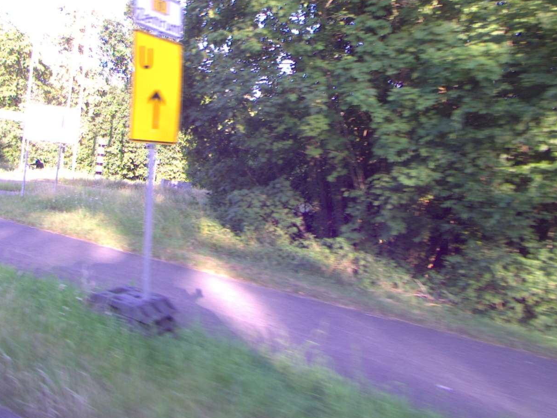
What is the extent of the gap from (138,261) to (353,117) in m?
7.35

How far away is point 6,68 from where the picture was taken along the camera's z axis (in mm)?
50720

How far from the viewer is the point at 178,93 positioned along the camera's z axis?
406cm

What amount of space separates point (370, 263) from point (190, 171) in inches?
334

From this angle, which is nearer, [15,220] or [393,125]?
[393,125]

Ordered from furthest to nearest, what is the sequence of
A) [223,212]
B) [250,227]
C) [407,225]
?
[223,212]
[250,227]
[407,225]

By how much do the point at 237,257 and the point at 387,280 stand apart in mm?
2694

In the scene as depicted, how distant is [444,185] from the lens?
300 inches

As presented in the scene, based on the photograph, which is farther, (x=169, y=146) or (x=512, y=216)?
(x=512, y=216)

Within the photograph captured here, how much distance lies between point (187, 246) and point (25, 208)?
5531 mm

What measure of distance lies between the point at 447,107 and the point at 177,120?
4900mm

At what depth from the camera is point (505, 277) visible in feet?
23.0

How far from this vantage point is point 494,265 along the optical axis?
6.62 metres

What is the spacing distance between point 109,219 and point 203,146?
10.6 feet

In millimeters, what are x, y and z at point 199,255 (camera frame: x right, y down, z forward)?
(-1400, 794, 8005)

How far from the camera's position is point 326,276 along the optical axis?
8.05 metres

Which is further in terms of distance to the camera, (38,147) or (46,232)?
(38,147)

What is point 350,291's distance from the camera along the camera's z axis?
709 cm

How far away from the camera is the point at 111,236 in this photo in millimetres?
8835

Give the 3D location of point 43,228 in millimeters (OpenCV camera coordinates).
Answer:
(-4871, 387, 9070)

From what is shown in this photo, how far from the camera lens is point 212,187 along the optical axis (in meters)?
12.7

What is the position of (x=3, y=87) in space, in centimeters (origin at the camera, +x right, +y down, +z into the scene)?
(-3137, -1333, 4921)

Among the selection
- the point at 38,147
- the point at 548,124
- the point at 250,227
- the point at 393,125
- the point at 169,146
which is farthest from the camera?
the point at 38,147
